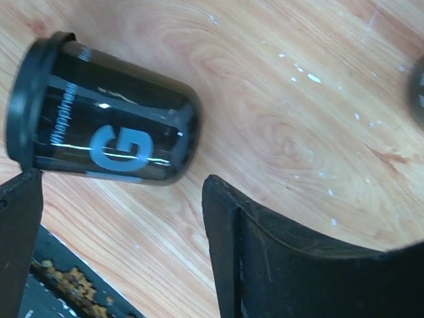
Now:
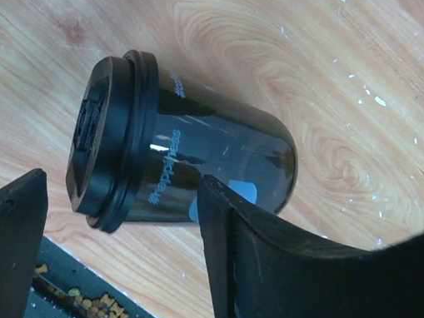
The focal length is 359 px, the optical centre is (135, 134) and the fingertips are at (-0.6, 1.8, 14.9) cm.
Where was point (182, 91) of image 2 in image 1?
[88, 57]
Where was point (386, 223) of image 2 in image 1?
[337, 202]
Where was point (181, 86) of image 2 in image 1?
[87, 54]
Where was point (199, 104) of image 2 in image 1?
[104, 68]
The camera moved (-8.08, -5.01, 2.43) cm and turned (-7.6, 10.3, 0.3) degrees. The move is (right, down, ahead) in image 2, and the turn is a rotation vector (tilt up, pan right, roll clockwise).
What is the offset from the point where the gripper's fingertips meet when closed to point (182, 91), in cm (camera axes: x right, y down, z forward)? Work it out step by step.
In image 1: (88, 57)
Lens distortion: small
Without the rotation = (88, 57) rotated by (7.6, -10.3, -0.3) degrees = (16, 1)
Disparity in x = 16 − 182 = -166 px
Pixels from centre = 16 − 135 = -119 px
Depth = (focal length × move right − pixels from centre × move ahead) / disparity = (359 × (-8.08) − (-119) × 2.43) / (-166) = (-2900.72 − (-289.17)) / (-166) = -2611.55 / (-166) = 15.7 cm
Right of the camera = (x − centre x) × depth / focal length = (182 − 135) × 15.7 / 359 = 2.1 cm
Down from the camera = (y − centre y) × depth / focal length = (91 − 134) × 15.7 / 359 = -1.9 cm
From the fingertips = (right, down, depth) − fingertips = (2.1, -1.9, 15.7) − (-0.6, 1.8, 14.9) = (2.7, -3.7, 0.8) cm
Between the fingers? no
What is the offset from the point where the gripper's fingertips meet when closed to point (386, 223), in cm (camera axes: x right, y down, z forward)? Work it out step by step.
In image 1: (337, 202)
Lens distortion: small
Without the rotation = (337, 202) rotated by (7.6, -10.3, -0.3) degrees = (257, 149)
Disparity in x = 257 − 386 = -129 px
Pixels from centre = 257 − 135 = 122 px
Depth = (focal length × move right − pixels from centre × move ahead) / disparity = (359 × (-8.08) − 122 × 2.43) / (-129) = (-2900.72 − 296.46) / (-129) = -3197.18 / (-129) = 24.8 cm
Right of the camera ≈ 17.6 cm
Down from the camera ≈ 6.2 cm
From the fingertips = (right, down, depth) − fingertips = (17.6, 6.2, 24.8) − (-0.6, 1.8, 14.9) = (18.2, 4.4, 9.9) cm
Between the fingers? no
